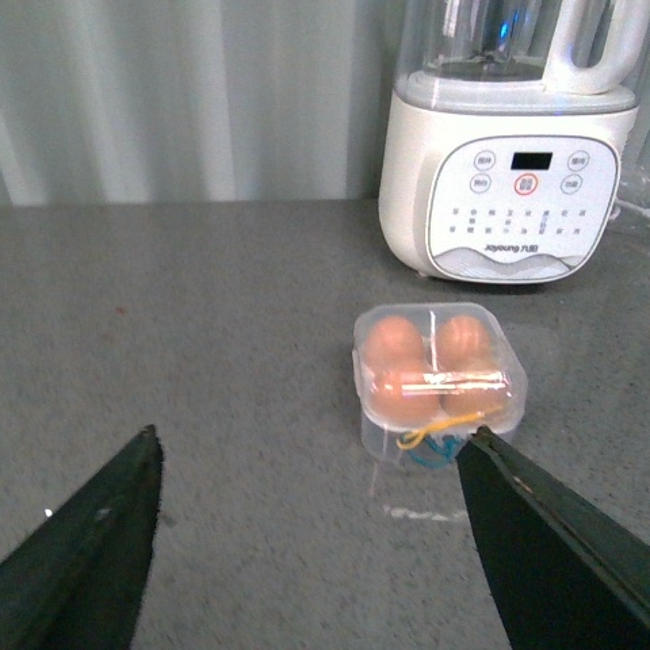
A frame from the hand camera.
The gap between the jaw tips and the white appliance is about 17 inches.
